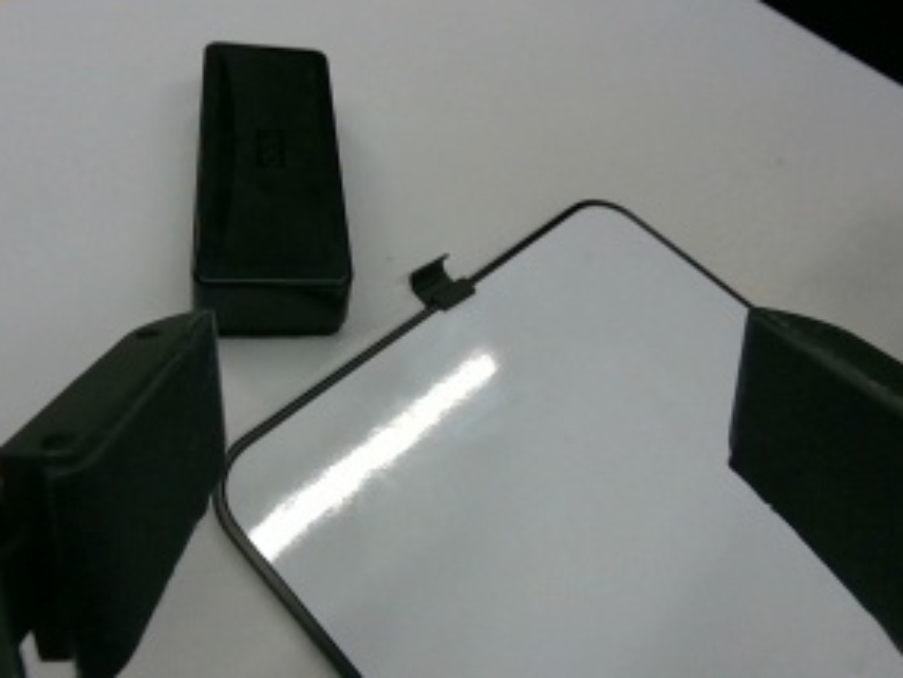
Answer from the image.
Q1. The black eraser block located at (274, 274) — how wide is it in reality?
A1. 5 cm.

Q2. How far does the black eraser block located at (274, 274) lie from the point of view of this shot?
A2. 21 cm.

